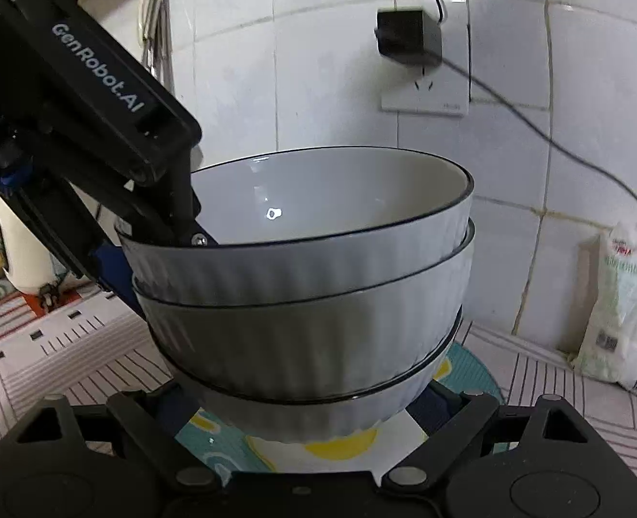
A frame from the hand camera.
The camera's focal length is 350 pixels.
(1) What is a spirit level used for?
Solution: A spirit level is used to check whether a surface is perfectly horizontal or vertical.
(2) Could you estimate how far the spot at <229, 444> is from the camera in m? Number only.
Solution: 0.167
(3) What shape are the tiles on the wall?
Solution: The wall tiles are rectangular.
(4) In the actual world, the spot at <229, 444> is how far from the spot at <502, 390> in m? Number only.
Solution: 0.205
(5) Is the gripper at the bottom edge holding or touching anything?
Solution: It appears to be holding or touching a stack of white bowls with dark rims.
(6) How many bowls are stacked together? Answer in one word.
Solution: Three
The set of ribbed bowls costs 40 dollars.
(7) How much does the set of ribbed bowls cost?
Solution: The set of ribbed bowls costs 40 dollars.
